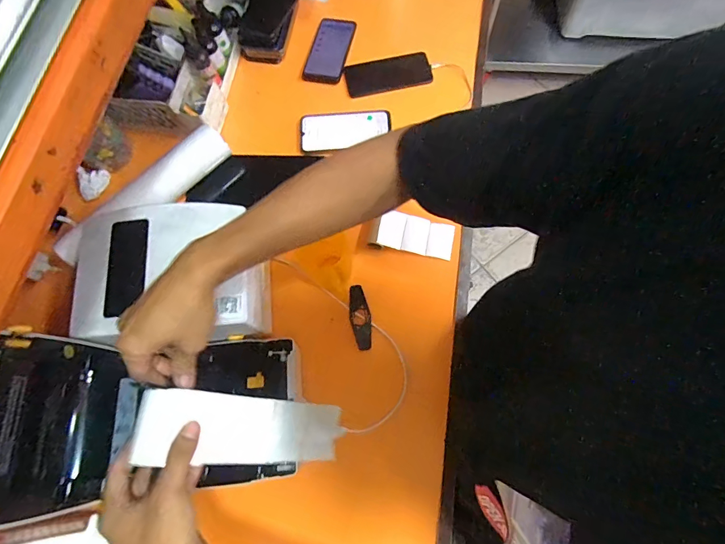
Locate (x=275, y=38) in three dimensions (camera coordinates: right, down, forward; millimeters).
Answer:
(-165, -443, 750)

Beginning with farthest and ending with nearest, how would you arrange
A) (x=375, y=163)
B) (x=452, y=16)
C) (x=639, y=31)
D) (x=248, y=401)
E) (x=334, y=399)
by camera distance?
(x=639, y=31) → (x=452, y=16) → (x=334, y=399) → (x=248, y=401) → (x=375, y=163)

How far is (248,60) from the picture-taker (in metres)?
0.797

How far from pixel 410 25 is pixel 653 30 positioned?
126.4 cm

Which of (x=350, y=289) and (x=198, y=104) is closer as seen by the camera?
(x=350, y=289)

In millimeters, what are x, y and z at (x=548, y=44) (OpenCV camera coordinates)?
(778, -948, 1603)

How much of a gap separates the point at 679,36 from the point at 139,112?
2.048 metres

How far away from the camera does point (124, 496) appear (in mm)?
356

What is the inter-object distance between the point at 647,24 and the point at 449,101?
139.6 centimetres

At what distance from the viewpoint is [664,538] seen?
0.494m

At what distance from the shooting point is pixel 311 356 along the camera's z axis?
612 mm

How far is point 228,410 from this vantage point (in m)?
0.402

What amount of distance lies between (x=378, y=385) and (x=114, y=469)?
34.7 centimetres

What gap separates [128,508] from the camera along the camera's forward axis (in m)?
0.347

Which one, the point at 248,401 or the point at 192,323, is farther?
the point at 248,401

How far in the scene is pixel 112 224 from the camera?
1.710 ft

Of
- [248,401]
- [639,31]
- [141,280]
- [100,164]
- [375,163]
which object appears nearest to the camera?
[375,163]

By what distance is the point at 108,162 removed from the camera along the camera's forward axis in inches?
28.41

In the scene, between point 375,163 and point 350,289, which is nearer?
point 375,163

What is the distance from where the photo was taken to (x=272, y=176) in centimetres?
73.7

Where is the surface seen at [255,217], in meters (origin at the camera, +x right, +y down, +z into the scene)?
(-0.097, -0.050, 0.363)

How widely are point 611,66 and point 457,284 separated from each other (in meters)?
1.703

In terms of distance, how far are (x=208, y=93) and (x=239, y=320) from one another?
0.445m
